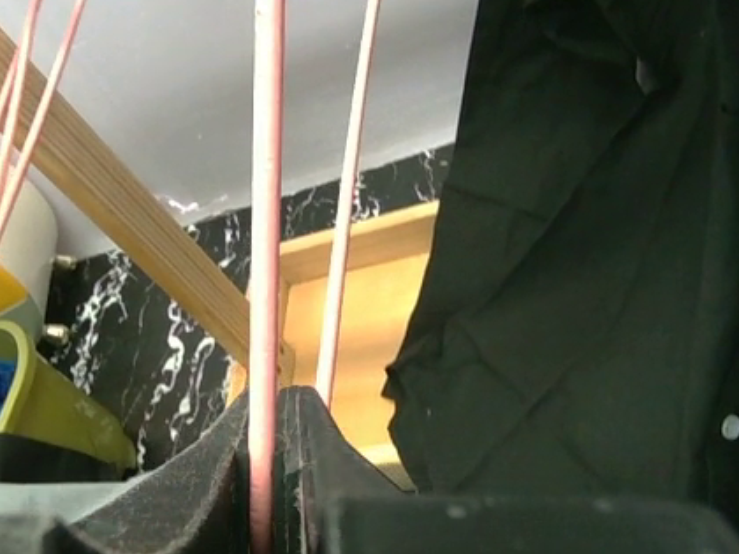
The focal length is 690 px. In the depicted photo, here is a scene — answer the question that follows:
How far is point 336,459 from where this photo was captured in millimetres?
97

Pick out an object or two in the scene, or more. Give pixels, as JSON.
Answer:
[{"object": "pink wire", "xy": [270, 157]}]

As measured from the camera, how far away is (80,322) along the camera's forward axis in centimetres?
80.7

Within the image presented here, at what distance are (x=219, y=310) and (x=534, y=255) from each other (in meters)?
0.235

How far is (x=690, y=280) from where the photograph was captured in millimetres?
389

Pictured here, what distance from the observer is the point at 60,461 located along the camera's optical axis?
51.6 cm

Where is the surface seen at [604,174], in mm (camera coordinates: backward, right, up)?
(-477, 155, 67)

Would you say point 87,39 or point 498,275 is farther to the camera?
point 87,39

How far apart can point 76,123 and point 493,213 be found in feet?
1.045

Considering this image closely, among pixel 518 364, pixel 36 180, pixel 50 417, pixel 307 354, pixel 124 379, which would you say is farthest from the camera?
pixel 36 180

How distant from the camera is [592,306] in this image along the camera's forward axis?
1.468 feet

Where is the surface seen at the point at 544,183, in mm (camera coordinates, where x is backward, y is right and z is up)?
(-552, 134, 71)

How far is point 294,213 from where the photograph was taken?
75.9 centimetres

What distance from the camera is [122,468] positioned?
2.009 ft

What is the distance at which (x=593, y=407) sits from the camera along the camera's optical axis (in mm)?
405

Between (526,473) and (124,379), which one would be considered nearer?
(526,473)

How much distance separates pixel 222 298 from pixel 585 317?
0.265 meters

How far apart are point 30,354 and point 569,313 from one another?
405mm
